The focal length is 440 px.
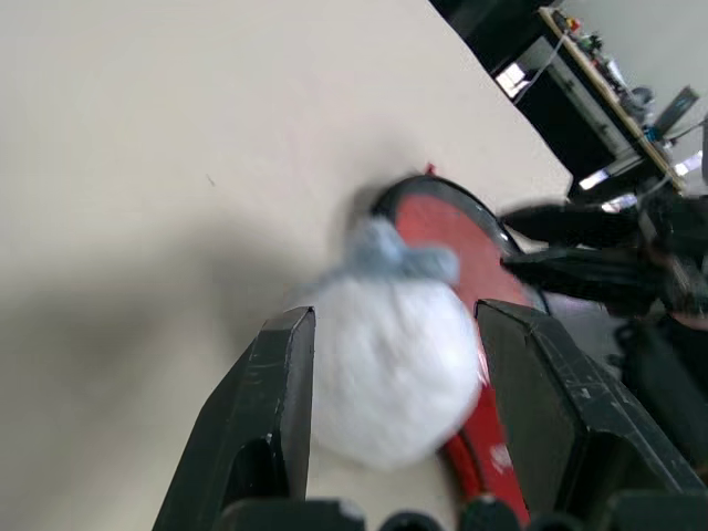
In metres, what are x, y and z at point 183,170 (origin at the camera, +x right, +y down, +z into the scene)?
(-0.077, -0.045, 0.196)

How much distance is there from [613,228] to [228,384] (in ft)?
0.78

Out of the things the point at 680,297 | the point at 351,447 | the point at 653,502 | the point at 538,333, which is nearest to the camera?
the point at 653,502

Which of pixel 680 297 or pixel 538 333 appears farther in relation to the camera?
pixel 680 297

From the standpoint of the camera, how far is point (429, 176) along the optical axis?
12.28 inches

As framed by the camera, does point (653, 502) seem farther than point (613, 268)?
No

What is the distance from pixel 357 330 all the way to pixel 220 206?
0.322 feet

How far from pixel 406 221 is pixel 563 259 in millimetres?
97

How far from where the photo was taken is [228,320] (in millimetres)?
178

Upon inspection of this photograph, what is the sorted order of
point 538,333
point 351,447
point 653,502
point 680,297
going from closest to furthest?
1. point 653,502
2. point 538,333
3. point 351,447
4. point 680,297

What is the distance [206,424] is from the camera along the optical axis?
6.4cm

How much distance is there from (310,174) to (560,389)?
0.21 metres

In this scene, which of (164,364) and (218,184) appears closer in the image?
(164,364)

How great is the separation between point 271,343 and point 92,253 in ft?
0.36

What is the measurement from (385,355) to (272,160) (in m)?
0.14

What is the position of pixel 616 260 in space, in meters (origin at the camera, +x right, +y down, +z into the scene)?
(0.134, -0.005, 0.216)

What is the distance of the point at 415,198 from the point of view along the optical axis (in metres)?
0.30

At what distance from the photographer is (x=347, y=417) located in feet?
0.47

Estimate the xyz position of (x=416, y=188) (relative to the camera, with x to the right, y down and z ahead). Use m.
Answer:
(0.044, -0.057, 0.300)

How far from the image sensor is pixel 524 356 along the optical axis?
0.258 ft

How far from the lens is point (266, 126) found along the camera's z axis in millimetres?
247

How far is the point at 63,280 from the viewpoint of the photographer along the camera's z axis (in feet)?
0.47

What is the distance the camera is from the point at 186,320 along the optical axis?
167 mm
